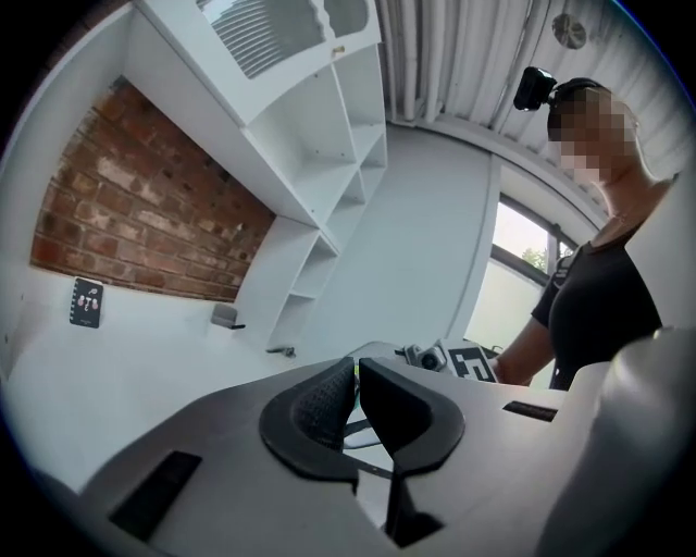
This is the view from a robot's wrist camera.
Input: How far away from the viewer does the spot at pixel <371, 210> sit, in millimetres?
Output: 1007 millimetres
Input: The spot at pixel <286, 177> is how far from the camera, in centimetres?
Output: 60.4 centimetres
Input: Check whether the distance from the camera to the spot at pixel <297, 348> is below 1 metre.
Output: yes
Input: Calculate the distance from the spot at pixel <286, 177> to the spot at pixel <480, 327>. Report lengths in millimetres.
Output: 1618 millimetres
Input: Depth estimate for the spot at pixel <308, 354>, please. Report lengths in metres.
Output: 0.726 metres
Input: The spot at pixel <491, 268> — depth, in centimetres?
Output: 116.4 centimetres
